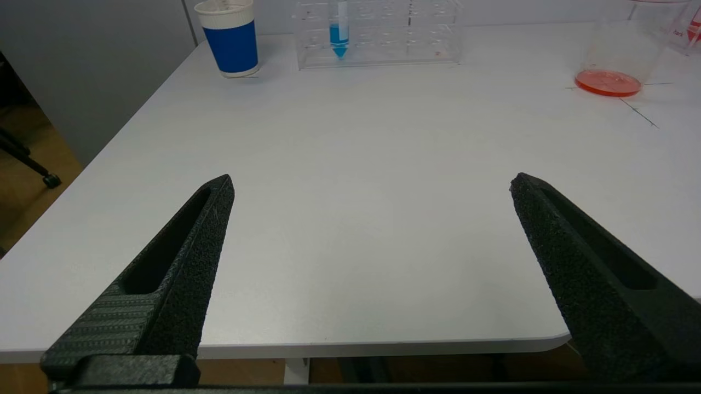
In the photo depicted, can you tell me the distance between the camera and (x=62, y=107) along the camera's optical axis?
0.84 m

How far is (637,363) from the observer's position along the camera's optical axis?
66mm

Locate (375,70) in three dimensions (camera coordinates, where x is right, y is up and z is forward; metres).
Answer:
(0.041, 0.177, 0.503)

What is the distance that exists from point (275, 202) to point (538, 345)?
0.22m

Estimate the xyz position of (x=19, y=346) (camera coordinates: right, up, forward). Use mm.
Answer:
(-211, -98, 226)

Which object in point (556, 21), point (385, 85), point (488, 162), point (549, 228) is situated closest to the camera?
point (549, 228)

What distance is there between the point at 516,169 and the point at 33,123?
2697 mm

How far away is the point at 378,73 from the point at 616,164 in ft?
1.00

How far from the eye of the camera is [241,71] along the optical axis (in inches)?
20.64

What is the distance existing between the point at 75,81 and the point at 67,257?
0.71m

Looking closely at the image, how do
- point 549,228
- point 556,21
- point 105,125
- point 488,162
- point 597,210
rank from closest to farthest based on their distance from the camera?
point 549,228 → point 597,210 → point 488,162 → point 556,21 → point 105,125

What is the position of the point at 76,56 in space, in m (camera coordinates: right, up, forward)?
(-0.575, 0.294, 0.743)

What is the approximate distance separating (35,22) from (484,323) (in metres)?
0.95

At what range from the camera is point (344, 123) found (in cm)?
40.3

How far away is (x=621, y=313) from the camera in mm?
71

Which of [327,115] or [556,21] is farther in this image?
[556,21]

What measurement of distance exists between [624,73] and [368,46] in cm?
32.2

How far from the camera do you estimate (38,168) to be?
155.7cm

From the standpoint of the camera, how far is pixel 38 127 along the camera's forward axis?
203.0 centimetres

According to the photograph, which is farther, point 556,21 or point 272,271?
point 556,21

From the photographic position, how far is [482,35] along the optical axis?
58.3 cm

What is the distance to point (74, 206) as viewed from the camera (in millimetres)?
325

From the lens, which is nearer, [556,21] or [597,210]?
[597,210]
